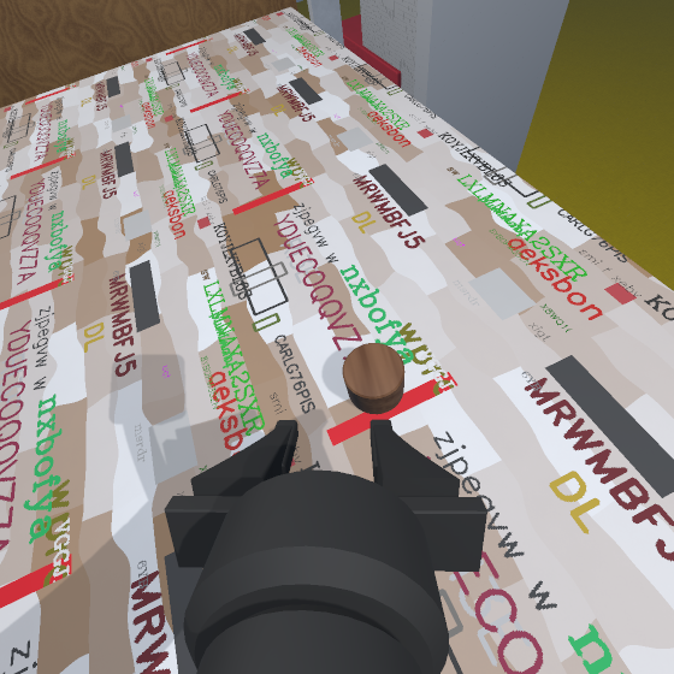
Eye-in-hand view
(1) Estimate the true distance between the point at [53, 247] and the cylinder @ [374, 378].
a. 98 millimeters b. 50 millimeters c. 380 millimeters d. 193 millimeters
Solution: c. 380 millimeters
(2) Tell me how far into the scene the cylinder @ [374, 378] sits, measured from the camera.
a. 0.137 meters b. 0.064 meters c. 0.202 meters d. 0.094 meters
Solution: c. 0.202 meters
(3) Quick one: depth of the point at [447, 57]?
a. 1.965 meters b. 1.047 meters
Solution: b. 1.047 meters
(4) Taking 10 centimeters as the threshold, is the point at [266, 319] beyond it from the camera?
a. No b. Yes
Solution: b. Yes
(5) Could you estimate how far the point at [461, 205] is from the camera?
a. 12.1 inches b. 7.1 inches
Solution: a. 12.1 inches
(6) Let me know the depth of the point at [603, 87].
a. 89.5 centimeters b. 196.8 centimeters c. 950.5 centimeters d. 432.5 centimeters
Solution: b. 196.8 centimeters
